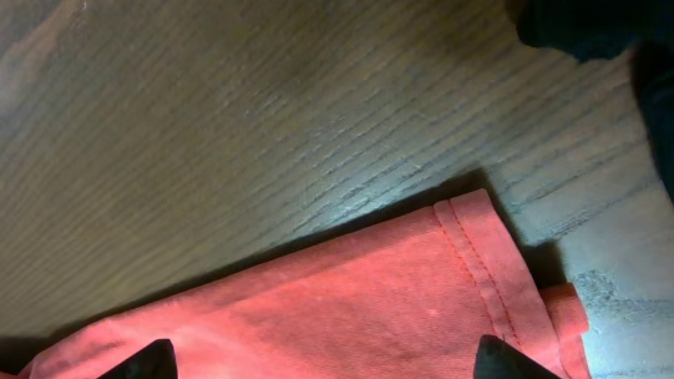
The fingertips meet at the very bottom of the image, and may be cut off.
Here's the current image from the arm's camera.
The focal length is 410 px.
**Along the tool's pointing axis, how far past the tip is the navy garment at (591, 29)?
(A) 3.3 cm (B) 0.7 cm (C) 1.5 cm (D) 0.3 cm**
(A) 3.3 cm

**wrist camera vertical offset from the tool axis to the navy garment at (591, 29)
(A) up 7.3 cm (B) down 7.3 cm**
(A) up 7.3 cm

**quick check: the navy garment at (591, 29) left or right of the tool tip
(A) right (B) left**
(A) right

